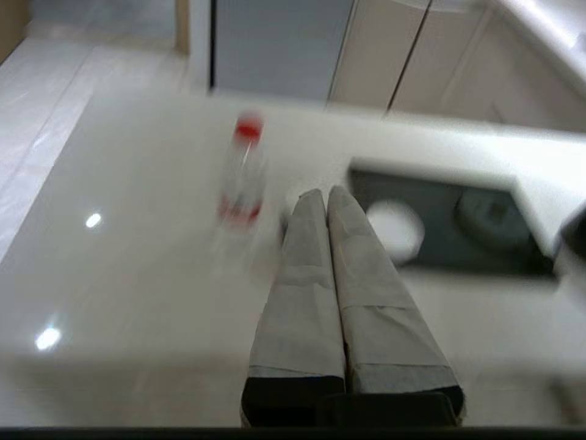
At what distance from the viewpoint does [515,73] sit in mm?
1752

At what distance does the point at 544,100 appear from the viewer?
1581mm

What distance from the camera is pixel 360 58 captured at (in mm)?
2020

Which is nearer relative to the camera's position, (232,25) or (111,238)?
(111,238)

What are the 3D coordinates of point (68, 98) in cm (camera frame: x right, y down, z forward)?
(-114.8, -62.1, 200.9)

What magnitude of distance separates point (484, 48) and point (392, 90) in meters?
0.47

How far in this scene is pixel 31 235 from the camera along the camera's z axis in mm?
543

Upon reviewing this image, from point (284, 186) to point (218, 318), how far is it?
11.23 inches

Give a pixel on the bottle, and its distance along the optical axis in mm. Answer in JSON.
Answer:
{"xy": [242, 171], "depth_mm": 498}

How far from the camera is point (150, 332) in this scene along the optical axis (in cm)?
49.0

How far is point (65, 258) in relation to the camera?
0.53 metres

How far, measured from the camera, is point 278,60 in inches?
77.04

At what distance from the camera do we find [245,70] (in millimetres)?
1980

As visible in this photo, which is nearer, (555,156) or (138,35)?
(555,156)

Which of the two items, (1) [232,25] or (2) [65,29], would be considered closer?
(1) [232,25]

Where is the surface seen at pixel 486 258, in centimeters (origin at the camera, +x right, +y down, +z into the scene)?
(33.5, 6.7, 68.7)

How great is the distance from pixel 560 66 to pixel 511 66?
0.30 m

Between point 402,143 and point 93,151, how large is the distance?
61.9 centimetres
